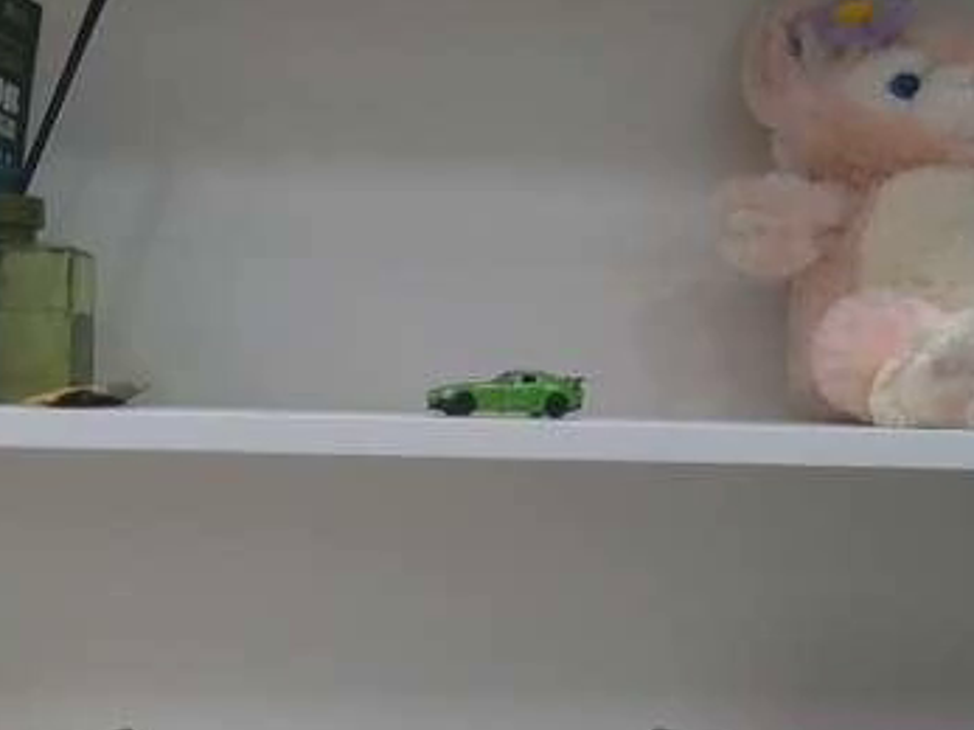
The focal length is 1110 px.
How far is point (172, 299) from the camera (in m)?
0.745
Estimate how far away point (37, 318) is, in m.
0.615
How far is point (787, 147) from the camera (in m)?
0.683
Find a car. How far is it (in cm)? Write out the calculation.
Location: (503, 397)
Edge pixels: (428, 391), (585, 395)
Size in the image = sqrt((585 - 428)**2 + (395 - 391)**2) = 157 px
Physical size ~ 8.3 cm
Depth = focal length * physical size / size in the image = 1110 * 8.3 / 157 = 58.7 cm
